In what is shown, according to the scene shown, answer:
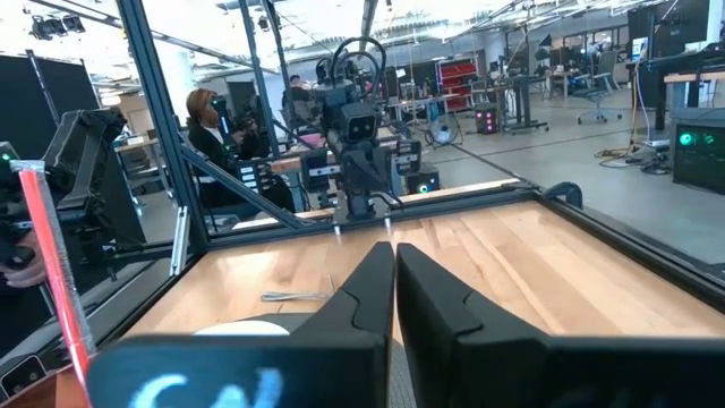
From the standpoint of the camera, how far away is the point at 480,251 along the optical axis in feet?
1.976

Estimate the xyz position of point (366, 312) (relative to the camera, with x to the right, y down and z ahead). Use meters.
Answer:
(0.001, 0.020, 0.065)

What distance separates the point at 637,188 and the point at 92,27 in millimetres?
5074

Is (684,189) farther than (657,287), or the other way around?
(684,189)

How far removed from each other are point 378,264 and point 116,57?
14.703ft

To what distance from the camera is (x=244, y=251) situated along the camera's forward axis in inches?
31.46

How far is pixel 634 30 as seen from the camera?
3.506m

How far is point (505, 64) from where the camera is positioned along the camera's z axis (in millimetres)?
4572

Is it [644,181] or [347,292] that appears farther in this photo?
[644,181]

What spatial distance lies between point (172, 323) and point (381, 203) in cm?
46.2

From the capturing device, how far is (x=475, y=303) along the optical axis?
2.74 inches

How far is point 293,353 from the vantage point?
34 mm

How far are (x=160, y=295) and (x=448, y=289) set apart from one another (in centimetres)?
70.4

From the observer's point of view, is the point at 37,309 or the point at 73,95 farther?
the point at 73,95

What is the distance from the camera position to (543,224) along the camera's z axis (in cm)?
65.5

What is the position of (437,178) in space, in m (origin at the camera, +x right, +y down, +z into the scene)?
(0.588, -0.172, 2.804)

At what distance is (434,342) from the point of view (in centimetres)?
7.3
